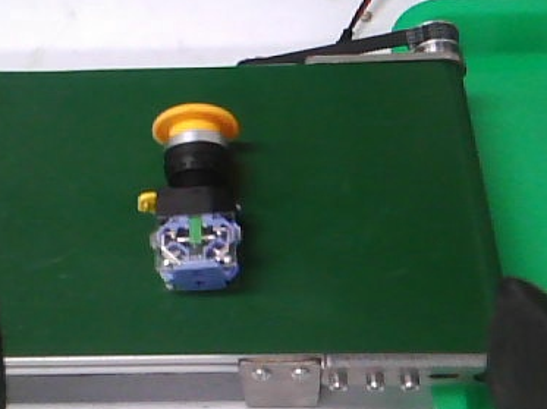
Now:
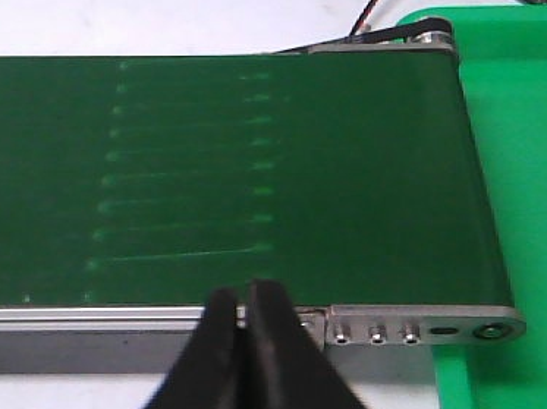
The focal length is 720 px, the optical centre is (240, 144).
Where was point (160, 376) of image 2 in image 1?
[153, 406]
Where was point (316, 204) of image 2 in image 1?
[311, 239]
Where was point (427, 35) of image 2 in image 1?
[431, 43]
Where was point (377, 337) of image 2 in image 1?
[375, 385]
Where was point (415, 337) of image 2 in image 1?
[414, 384]
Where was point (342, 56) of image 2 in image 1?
[340, 68]
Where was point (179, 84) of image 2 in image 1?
[167, 100]
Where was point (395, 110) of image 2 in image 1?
[396, 129]
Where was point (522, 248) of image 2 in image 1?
[528, 265]
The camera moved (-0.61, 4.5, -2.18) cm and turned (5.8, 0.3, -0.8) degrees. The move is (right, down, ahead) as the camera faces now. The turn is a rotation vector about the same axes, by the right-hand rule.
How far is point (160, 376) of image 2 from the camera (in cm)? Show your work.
Match in image 1: (153, 406)
Lens distortion: small
Without the rotation = (153, 406) rotated by (-5.8, -0.3, 0.8) degrees = (141, 491)
Disparity in y = 491 - 376 = 115 px
Pixels from centre = 491 - 144 = 347 px
Depth = (focal length * move down - pixels from centre * move ahead) / disparity = (720 * 4.5 - 347 * (-2.18)) / 115 = (3240 - (-756.46)) / 115 = 3996.46 / 115 = 34.8 cm
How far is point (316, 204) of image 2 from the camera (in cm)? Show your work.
Match in image 1: (311, 239)
Lens distortion: small
Without the rotation = (311, 239) rotated by (-5.8, -0.3, 0.8) degrees = (307, 315)
Disparity in y = 315 - 204 = 111 px
Pixels from centre = 315 - 144 = 171 px
Depth = (focal length * move down - pixels from centre * move ahead) / disparity = (720 * 4.5 - 171 * (-2.18)) / 111 = (3240 - (-372.78)) / 111 = 3612.78 / 111 = 32.5 cm
